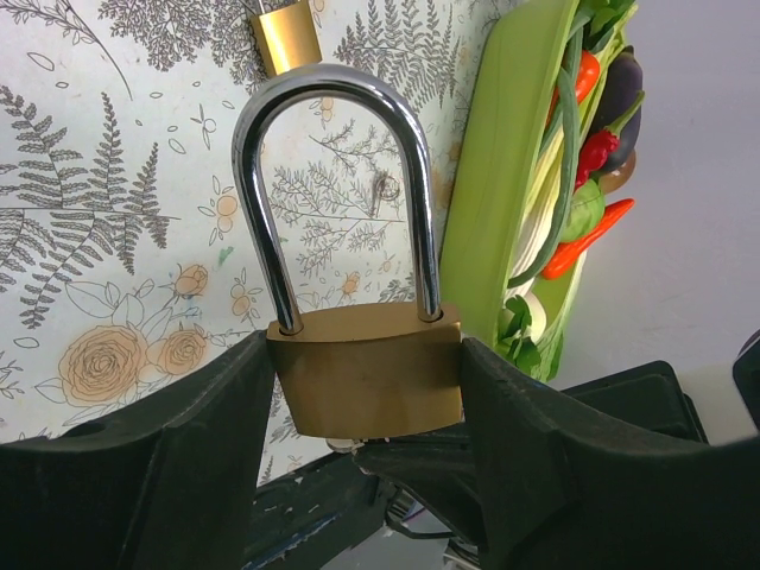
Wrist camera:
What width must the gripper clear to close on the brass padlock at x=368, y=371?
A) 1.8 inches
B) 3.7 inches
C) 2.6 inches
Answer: A
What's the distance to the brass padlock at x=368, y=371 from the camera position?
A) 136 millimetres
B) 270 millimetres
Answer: A
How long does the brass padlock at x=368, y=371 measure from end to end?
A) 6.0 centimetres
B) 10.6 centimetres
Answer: B
